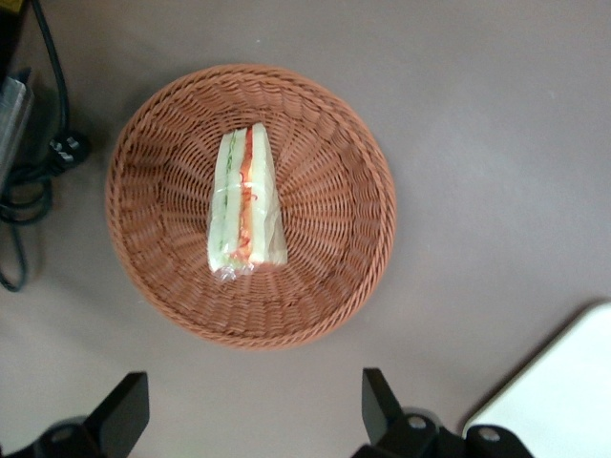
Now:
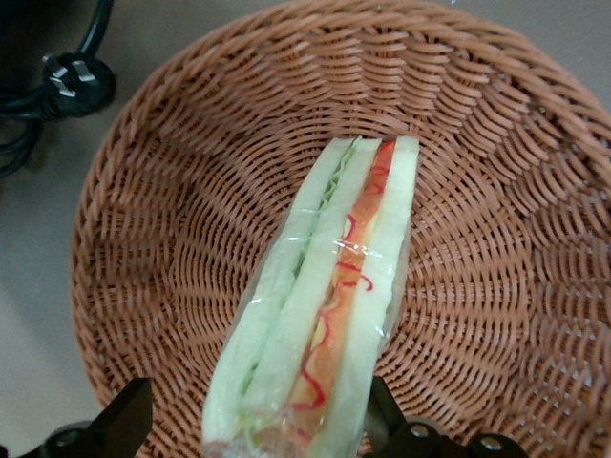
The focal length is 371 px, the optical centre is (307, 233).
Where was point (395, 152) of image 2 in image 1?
[253, 134]
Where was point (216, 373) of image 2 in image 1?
[208, 250]
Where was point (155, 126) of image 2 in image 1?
[131, 160]
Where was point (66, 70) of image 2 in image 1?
[60, 144]
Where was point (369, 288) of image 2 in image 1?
[256, 198]
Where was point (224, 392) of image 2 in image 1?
[214, 253]
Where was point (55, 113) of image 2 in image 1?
[61, 170]
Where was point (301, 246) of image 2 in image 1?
[224, 192]
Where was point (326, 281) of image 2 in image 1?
[239, 202]
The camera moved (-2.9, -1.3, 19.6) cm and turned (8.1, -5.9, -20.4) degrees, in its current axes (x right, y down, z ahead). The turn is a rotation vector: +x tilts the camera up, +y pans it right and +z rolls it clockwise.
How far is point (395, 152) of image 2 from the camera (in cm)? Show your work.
Same point in image 1: (253, 134)
Lens distortion: small
Corrected for the turn = (253, 134) rotated by (-8.1, 5.9, 20.4) degrees = (319, 182)
Shift in x = 319 − 395 = -76 px
Pixels from centre = 319 − 307 = 12 px
Depth = (focal length × move right − pixels from centre × move ahead) ÷ shift = (371 × (-2.9) − 12 × 19.6) ÷ (-76) = (-1075.9 − 235.2) ÷ (-76) = -1311.1 ÷ (-76) = 17.3 cm
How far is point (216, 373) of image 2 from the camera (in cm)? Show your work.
Same point in image 1: (208, 250)
Lens distortion: small
Corrected for the turn = (208, 250) rotated by (-8.1, 5.9, 20.4) degrees = (238, 272)
Shift in y = 272 − 373 = -101 px
Pixels from centre = 272 − 233 = 39 px
Depth = (focal length × move down − pixels from centre × move ahead) ÷ shift = (371 × (-1.3) − 39 × 19.6) ÷ (-101) = (-482.3 − 764.4) ÷ (-101) = -1246.7 ÷ (-101) = 12.3 cm
